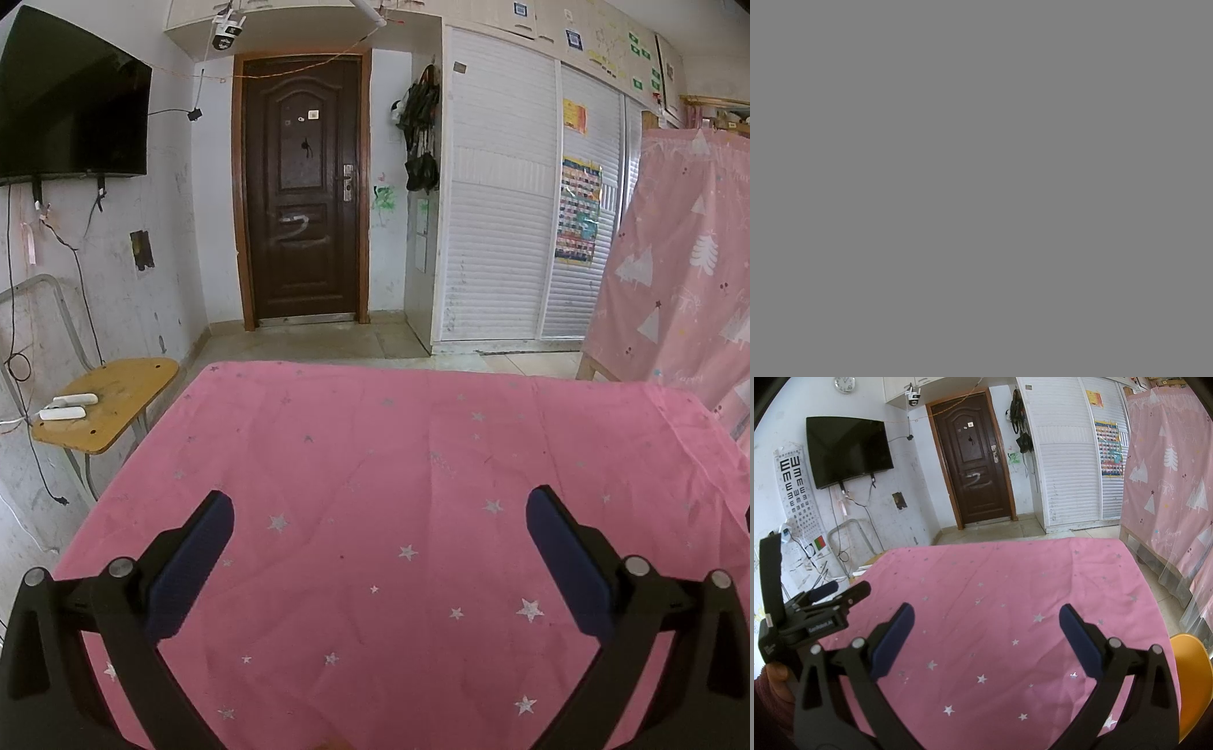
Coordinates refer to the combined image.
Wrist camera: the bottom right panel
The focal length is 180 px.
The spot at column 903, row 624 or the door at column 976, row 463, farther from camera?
My answer is the door at column 976, row 463.
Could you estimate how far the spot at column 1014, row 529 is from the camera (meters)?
2.267 m.
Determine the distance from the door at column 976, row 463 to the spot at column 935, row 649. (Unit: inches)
Looks like 98.0 in.
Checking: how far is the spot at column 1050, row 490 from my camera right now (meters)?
It's roughly 1.724 m from the lens.
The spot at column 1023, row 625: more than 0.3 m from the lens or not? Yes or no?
No.
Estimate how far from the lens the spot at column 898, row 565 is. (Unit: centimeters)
The spot at column 898, row 565 sits about 36.8 cm away.
